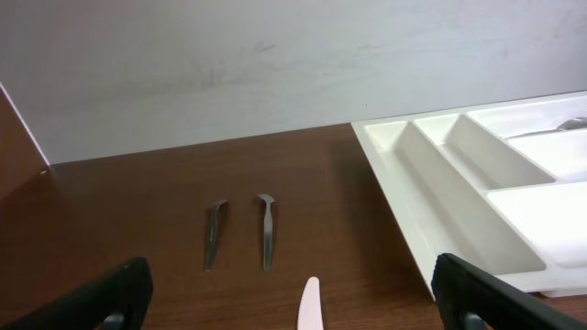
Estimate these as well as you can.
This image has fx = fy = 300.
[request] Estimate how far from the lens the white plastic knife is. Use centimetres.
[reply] 26.6
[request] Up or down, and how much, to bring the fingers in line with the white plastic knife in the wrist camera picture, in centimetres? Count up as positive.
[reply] -16.2
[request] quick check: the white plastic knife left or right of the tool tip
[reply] right
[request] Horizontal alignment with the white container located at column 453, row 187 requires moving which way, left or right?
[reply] right
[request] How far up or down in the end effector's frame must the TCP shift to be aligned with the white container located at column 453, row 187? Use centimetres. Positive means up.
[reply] -10.2
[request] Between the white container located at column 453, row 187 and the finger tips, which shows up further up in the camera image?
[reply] the white container located at column 453, row 187
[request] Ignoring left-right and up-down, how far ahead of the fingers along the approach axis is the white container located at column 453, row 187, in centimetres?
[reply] 22.9
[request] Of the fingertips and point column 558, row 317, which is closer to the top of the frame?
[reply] the fingertips
